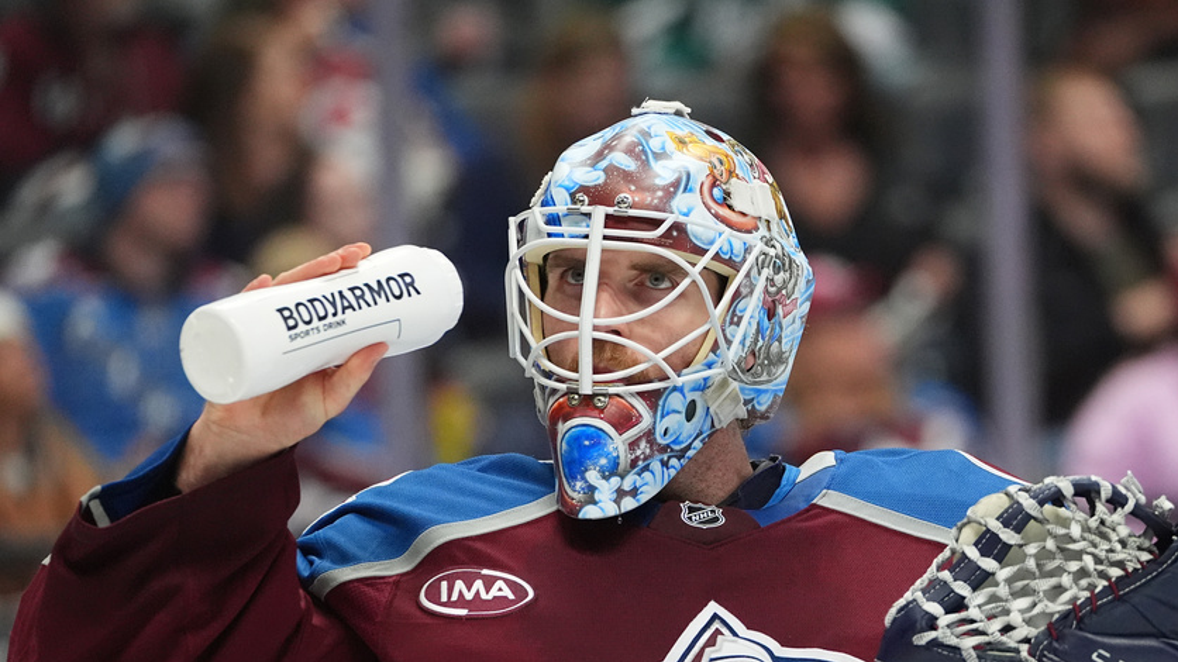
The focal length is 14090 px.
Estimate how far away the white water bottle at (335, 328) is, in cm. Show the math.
Edges: (182, 365), (461, 281)
Real size ≈ 21.4 cm
Apparent size = √((461 - 182)² + (365 - 281)²) = 291 px
Depth = focal length · real size / apparent size = 14090 · 21.4 / 291 = 1036.2 cm
